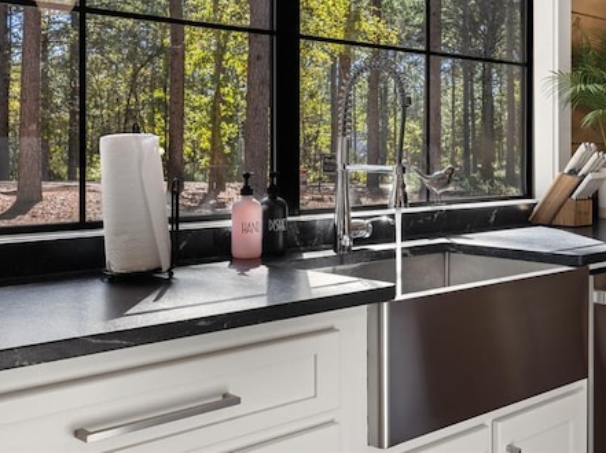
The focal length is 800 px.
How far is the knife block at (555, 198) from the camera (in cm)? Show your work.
Edge pixels: (572, 174), (536, 224)
True span ≈ 20.2 cm
Span in pixels = √((572 - 536)² + (224 - 174)²) = 62 px
Distance = focal length · true span / span in pixels = 800 · 20.2 / 62 = 260.6 cm
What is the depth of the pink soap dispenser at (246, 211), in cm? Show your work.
Edge pixels: (246, 172), (246, 261)
True span ≈ 20.3 cm
Span in pixels = 261 - 172 = 89 px
Distance = focal length · true span / span in pixels = 800 · 20.3 / 89 = 182.5 cm
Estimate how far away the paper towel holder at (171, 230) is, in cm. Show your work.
Edge pixels: (181, 183), (109, 280)
True span ≈ 24.4 cm
Span in pixels = √((181 - 109)² + (280 - 183)²) = 121 px
Distance = focal length · true span / span in pixels = 800 · 24.4 / 121 = 161.3 cm
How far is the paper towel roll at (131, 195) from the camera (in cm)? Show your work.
Edge pixels: (128, 133), (139, 273)
True span ≈ 27.1 cm
Span in pixels = √((139 - 128)² + (273 - 133)²) = 140 px
Distance = focal length · true span / span in pixels = 800 · 27.1 / 140 = 154.9 cm
